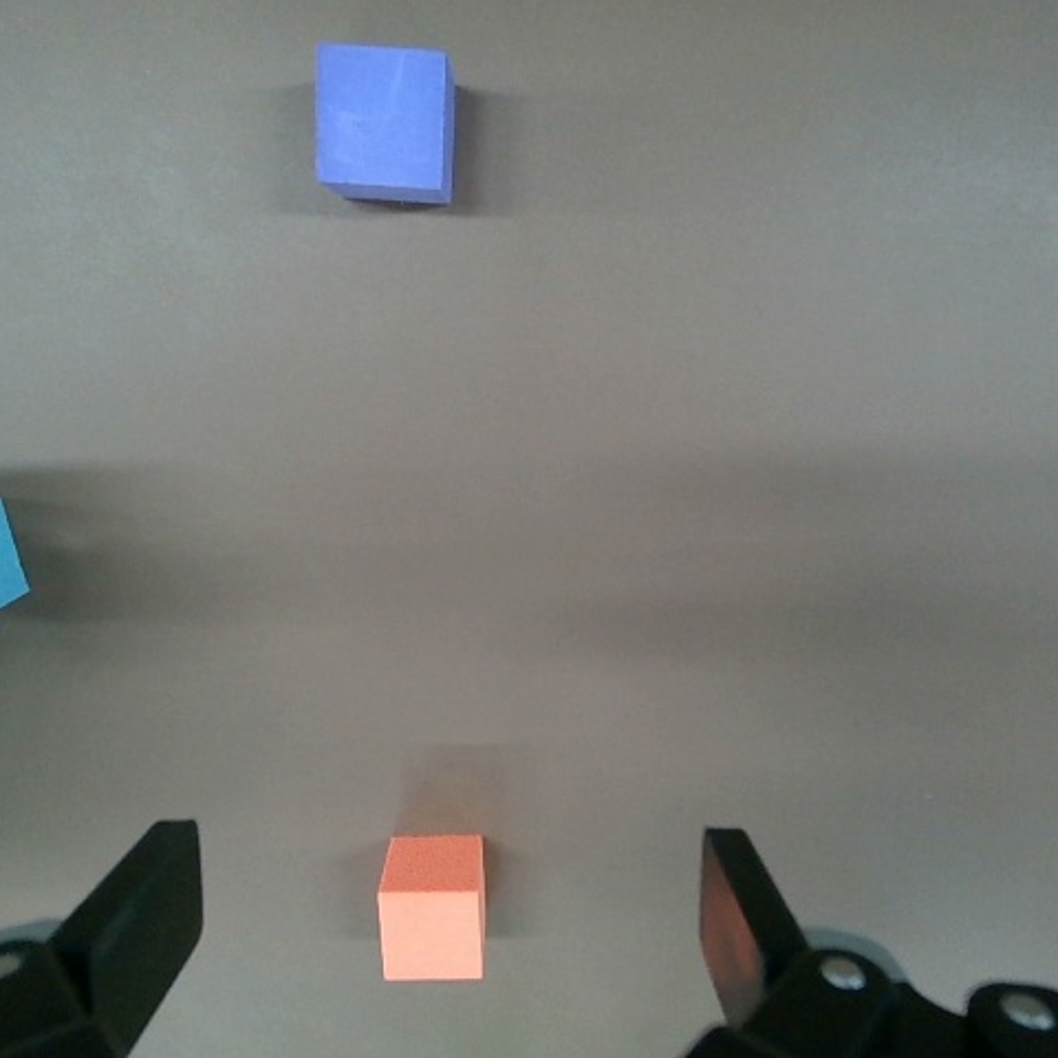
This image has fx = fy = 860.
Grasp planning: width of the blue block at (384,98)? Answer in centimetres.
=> 6.3 cm.
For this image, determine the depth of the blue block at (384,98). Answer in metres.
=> 0.391 m.
